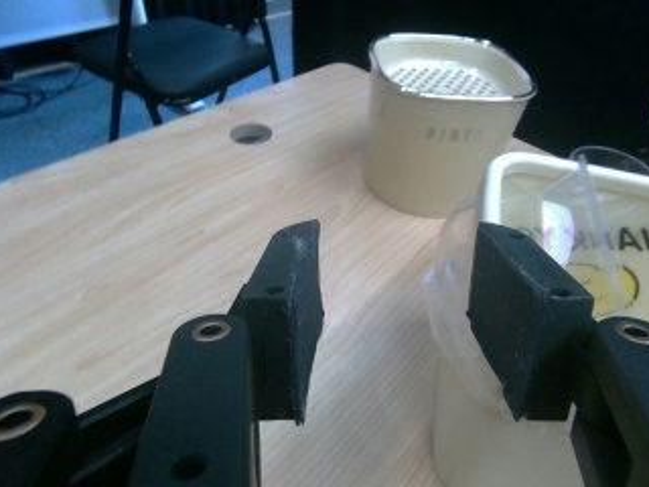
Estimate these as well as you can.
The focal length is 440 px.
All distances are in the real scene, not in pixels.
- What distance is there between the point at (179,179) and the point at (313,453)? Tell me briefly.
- I'd say 31.1 cm.
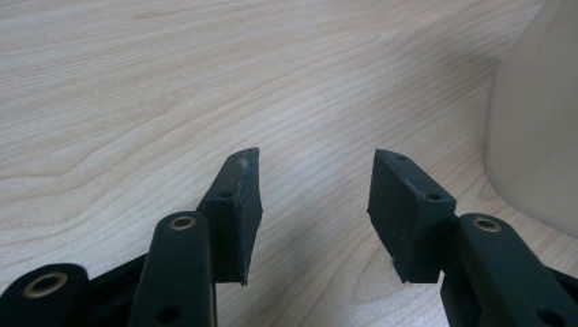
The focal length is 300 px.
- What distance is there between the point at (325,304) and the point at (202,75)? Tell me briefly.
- I'd say 14.4 cm.
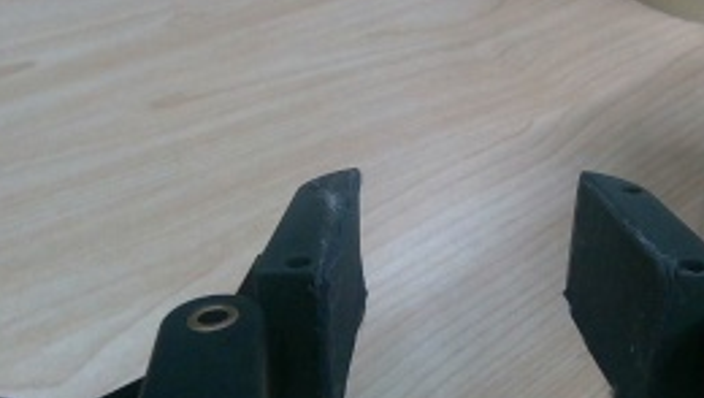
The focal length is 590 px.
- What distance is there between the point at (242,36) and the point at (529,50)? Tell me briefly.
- I'd say 15.4 cm.
